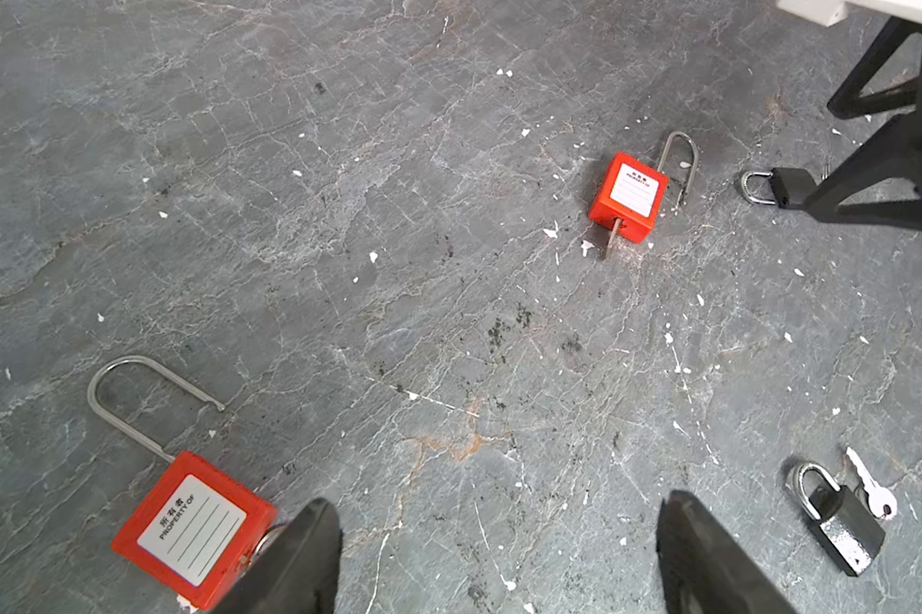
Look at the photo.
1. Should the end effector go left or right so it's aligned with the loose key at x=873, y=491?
Easy: right.
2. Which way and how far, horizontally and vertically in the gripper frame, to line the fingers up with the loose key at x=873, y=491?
You'd move 8.5 inches right and 6.3 inches down.
